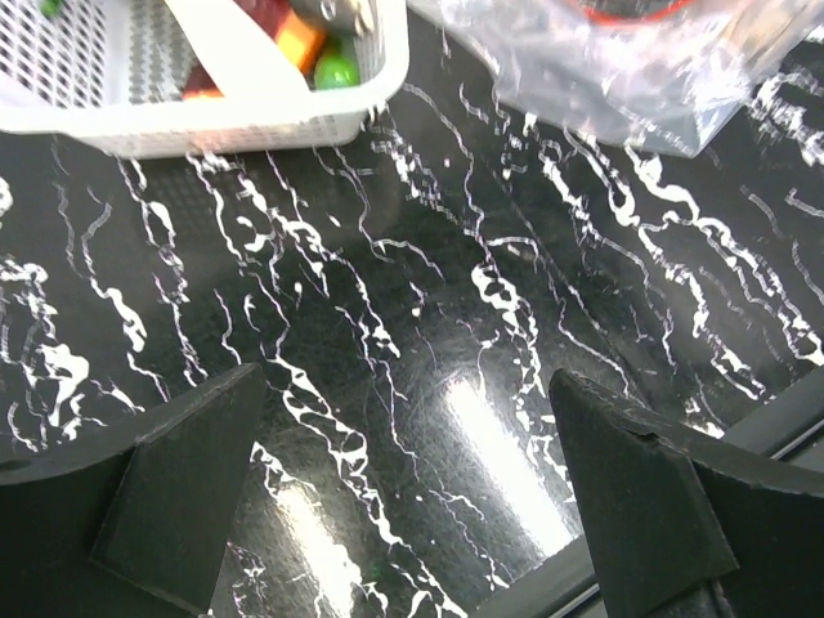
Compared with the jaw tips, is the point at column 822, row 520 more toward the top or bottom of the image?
The point at column 822, row 520 is closer to the bottom edge than the jaw tips.

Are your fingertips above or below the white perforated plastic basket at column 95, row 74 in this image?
In the image, the fingertips are below the white perforated plastic basket at column 95, row 74.

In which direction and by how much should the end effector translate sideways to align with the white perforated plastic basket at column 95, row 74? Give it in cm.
My estimate is 24.7 cm to the left.

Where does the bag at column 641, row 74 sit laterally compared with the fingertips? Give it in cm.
From here, 19.3 cm to the right.

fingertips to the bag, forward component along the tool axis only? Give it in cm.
The bag: 34.7 cm.

